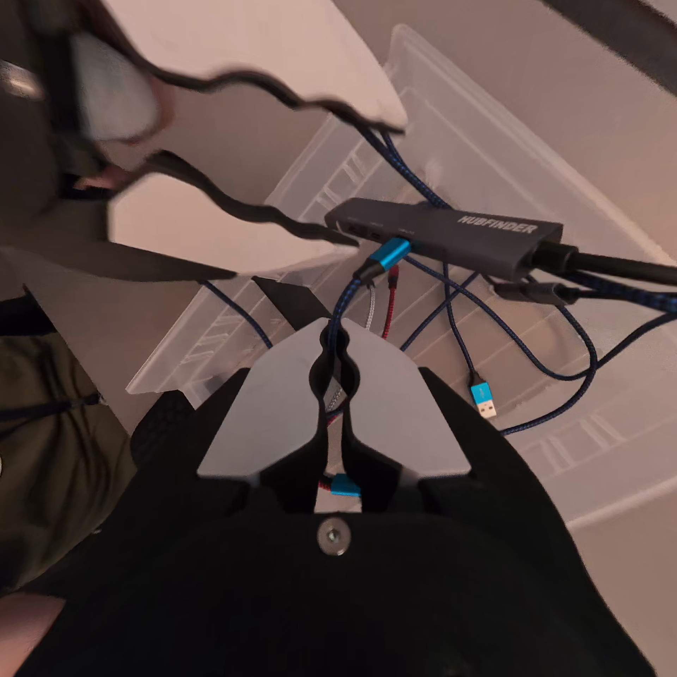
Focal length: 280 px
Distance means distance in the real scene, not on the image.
Question: how far between point column 235, row 35 and point column 640, row 343
Answer: 22.9cm

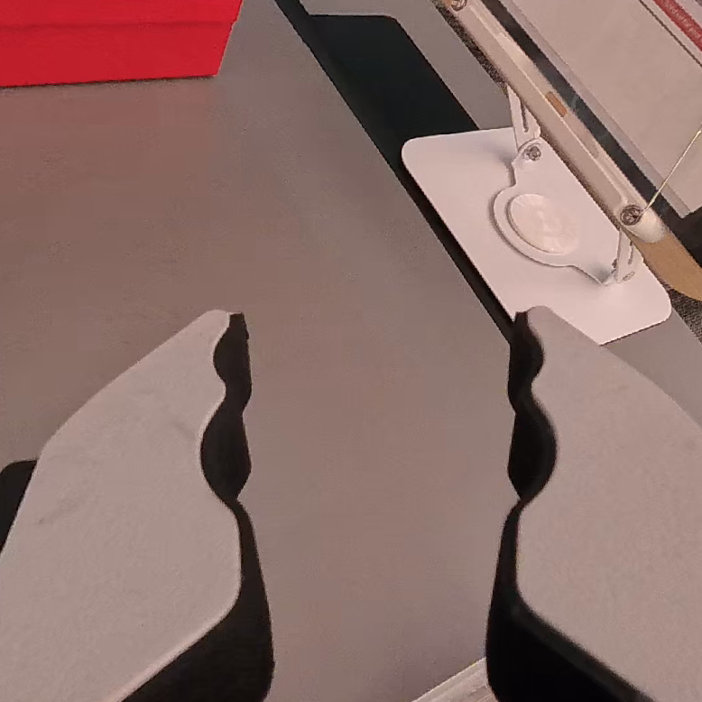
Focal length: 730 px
Question: how far between point column 212, row 60 and point column 84, row 450
Answer: 52.4cm

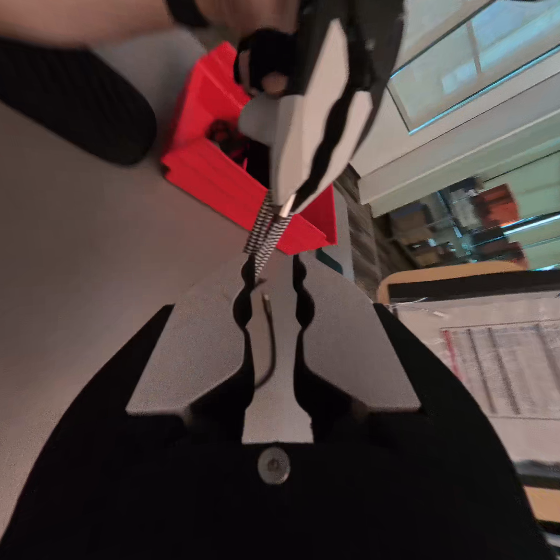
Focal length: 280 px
Question: how far between point column 135, row 66 and point column 295, row 51
Answer: 36.7cm

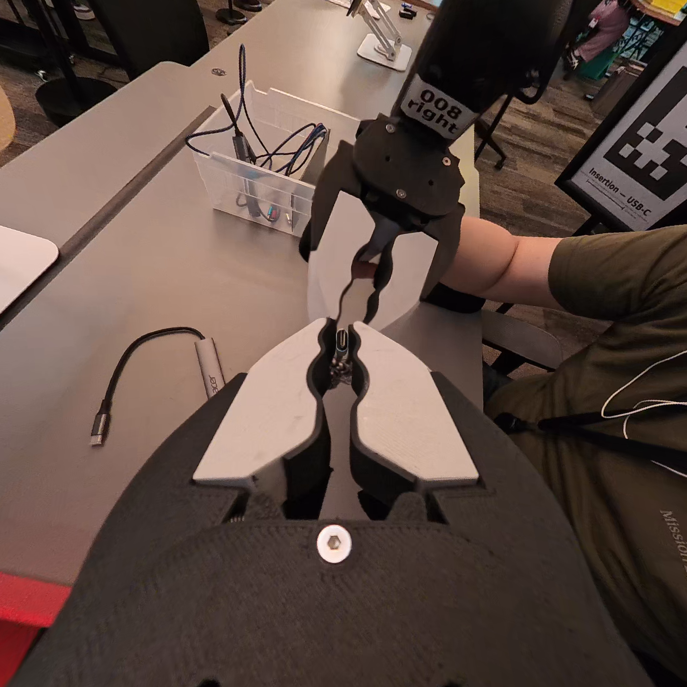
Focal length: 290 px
Question: how far between point column 16, row 623 and point column 384, row 443
Answer: 35.6cm

